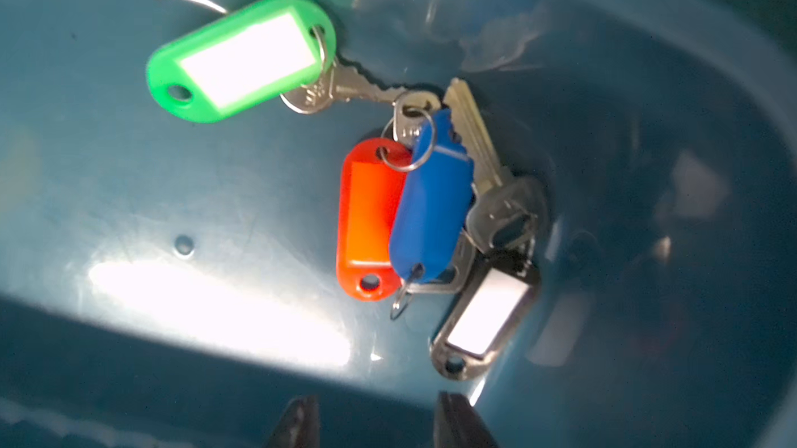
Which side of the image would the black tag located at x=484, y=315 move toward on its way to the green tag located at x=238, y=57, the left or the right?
left
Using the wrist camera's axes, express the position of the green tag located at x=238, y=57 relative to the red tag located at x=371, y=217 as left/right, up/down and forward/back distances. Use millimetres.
33 mm to the left / 37 mm up / 18 mm back
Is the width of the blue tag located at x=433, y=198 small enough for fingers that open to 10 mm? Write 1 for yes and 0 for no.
0
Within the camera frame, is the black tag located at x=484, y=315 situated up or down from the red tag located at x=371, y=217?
down
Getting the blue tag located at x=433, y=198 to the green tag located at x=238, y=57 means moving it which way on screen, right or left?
left
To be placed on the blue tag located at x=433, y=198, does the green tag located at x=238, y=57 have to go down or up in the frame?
down
